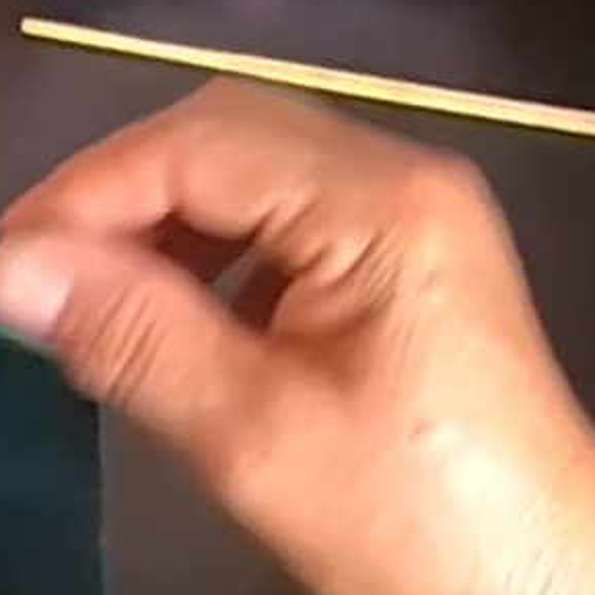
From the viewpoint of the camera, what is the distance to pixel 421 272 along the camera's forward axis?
9.30 inches

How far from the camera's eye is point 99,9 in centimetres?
57.4

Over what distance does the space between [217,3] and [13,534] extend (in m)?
0.339

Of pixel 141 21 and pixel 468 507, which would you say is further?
pixel 141 21

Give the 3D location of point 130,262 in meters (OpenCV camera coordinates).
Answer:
(-0.030, -0.006, 0.248)

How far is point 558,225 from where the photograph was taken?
0.628m

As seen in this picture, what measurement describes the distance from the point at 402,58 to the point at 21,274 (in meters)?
0.383

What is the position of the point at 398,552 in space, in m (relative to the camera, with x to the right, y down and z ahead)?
(0.017, 0.043, 0.238)

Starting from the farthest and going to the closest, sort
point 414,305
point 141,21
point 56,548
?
point 141,21
point 56,548
point 414,305

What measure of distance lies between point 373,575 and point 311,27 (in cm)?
39.0

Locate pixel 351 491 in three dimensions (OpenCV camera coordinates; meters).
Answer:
(0.009, 0.032, 0.235)

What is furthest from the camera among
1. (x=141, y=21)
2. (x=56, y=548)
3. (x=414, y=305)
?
(x=141, y=21)

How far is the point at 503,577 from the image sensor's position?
240mm

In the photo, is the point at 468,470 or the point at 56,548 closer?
the point at 468,470

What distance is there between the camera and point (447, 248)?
0.788 ft

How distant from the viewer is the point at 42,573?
11.62 inches

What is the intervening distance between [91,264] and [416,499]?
2.78 inches

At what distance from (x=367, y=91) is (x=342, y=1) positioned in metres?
0.098

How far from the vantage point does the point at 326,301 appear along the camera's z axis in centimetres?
24.1

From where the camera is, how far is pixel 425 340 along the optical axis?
234 millimetres

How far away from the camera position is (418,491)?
9.26 inches

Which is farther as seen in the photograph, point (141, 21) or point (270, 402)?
point (141, 21)

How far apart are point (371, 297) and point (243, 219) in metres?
0.028
